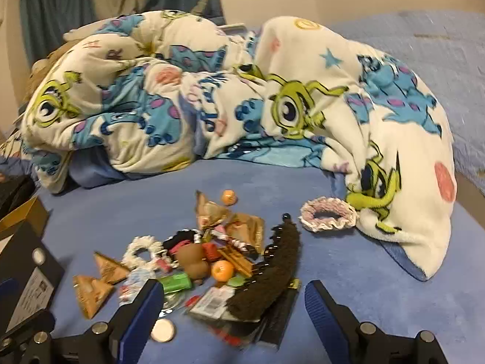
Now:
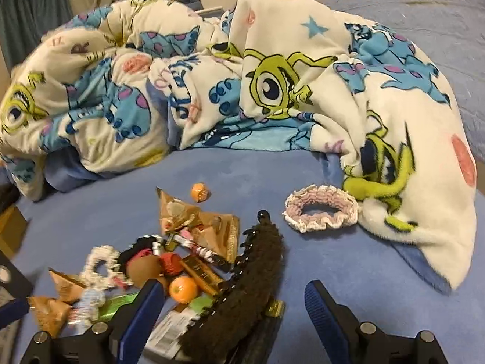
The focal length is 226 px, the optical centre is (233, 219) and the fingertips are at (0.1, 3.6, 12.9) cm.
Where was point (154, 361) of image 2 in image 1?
[203, 322]
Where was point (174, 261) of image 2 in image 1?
[213, 249]
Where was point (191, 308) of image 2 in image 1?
[228, 285]
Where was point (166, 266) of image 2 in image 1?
[207, 253]
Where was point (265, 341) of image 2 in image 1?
[288, 306]
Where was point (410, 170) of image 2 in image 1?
[397, 188]
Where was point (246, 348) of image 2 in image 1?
[274, 310]
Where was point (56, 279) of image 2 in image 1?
[100, 262]
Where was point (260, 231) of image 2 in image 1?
[285, 228]
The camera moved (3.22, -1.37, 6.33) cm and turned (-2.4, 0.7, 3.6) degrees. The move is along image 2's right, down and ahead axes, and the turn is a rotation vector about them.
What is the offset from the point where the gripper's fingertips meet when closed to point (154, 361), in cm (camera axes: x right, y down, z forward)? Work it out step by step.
Match in image 1: (203, 322)
Lens distortion: too large to triangulate
Depth ≈ 13.7 cm
Right of the camera ≈ -5.9 cm
Down from the camera ≈ 10.6 cm
Offset = (right, down, depth) - fingertips = (-5.9, 10.6, 13.7) - (0.1, 3.6, 12.9) = (-6.0, 7.0, 0.8) cm
Is that point where the fingertips would close? no
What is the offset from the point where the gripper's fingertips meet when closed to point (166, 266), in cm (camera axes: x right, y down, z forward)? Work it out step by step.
Match in image 1: (207, 253)
Lens distortion: too large to triangulate
Depth ≈ 20.5 cm
Right of the camera ≈ -6.4 cm
Down from the camera ≈ 4.4 cm
Offset = (right, down, depth) - fingertips = (-6.4, 4.4, 20.5) - (0.1, 3.6, 12.9) = (-6.5, 0.8, 7.6) cm
Is that point where the fingertips would close? no
